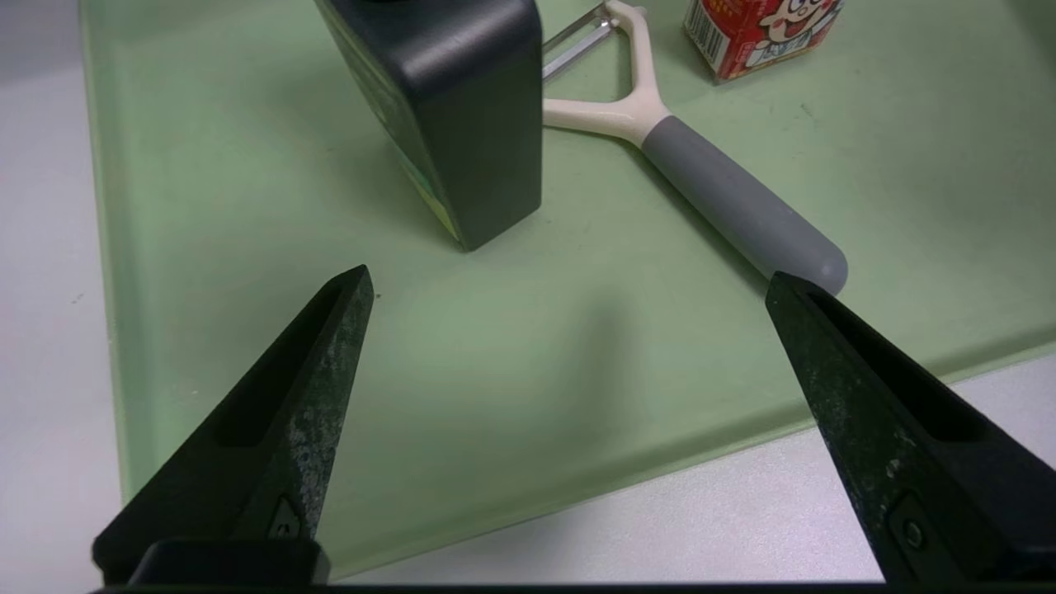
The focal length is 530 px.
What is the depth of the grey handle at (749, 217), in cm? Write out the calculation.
True span ≈ 8.5 cm
Edges: (650, 131), (837, 292)
Span in the image = √((837 - 650)² + (292 - 131)²) = 247 px
Depth = focal length × true span / span in the image = 530 × 8.5 / 247 = 18.2 cm
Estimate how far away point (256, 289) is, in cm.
19.5
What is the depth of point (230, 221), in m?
0.202
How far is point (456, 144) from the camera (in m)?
0.125
